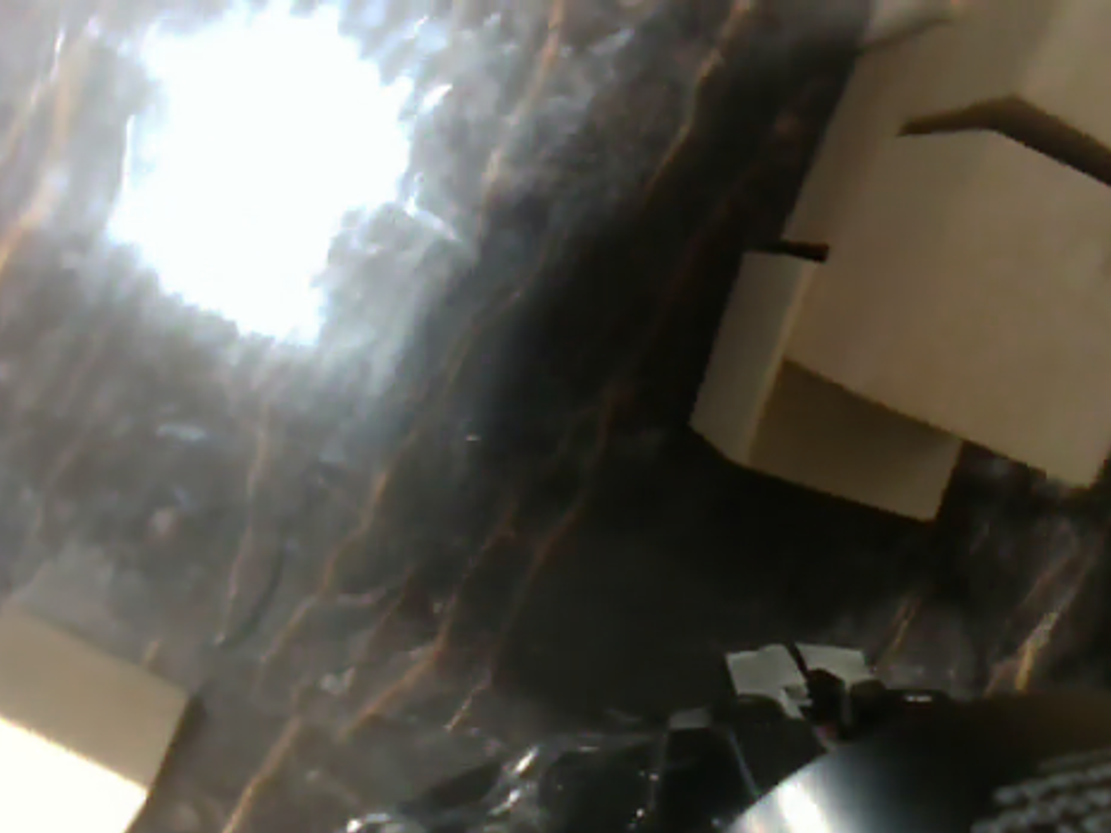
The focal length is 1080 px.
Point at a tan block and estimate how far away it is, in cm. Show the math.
Location: (987, 321)
Opposite edges: (932, 425), (1059, 165)
Span in pixels = sqrt((1059 - 932)^2 + (425 - 165)^2) = 289 px
Real span: about 4.9 cm
Depth = focal length * real span / span in pixels = 1080 * 4.9 / 289 = 18.3 cm
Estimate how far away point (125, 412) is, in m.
0.264
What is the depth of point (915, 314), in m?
0.191
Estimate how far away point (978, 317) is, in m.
0.192
